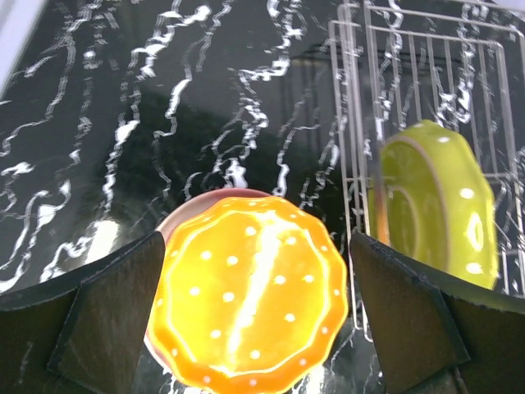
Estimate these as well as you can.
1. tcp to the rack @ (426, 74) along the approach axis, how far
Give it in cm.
Roughly 34.7 cm
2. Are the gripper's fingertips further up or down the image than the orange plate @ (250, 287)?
Up
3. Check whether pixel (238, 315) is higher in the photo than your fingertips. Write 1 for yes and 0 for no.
0
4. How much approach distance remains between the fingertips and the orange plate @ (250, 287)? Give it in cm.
Roughly 5.8 cm
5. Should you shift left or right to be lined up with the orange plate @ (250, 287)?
Left
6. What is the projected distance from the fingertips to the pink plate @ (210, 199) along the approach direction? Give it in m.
Roughly 0.131 m
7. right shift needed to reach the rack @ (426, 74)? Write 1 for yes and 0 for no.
1
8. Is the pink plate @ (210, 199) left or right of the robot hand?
Left
